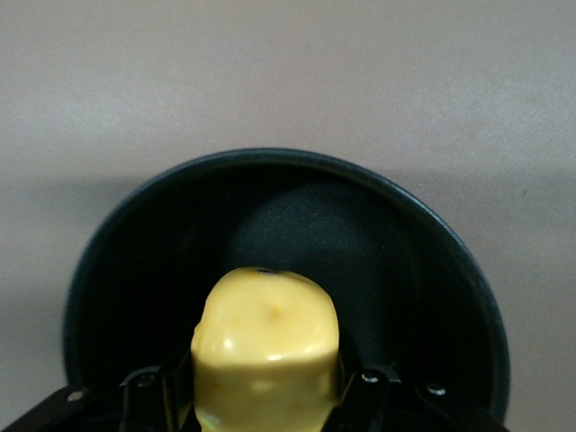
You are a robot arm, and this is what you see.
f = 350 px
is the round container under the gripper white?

No, it's very dark, nearly black.

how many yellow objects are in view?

One.

Depth of point (430, 297) minus depth of point (218, 310) in cm? No need to be exact.

5

For this photo, is point (126, 247) or point (355, 233) closer to the camera?

point (126, 247)

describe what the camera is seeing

A black gripper is holding a shiny, lumpy yellow object over a dark round bowl or pot on a plain greyish-beige surface.

20 centimeters — is the lumpy yellow potato at pixel (265, 346) closer than that to the camera?

yes

Compared to point (340, 344), how much farther from the lens is point (513, 369) in cm? No need to be exact.

7

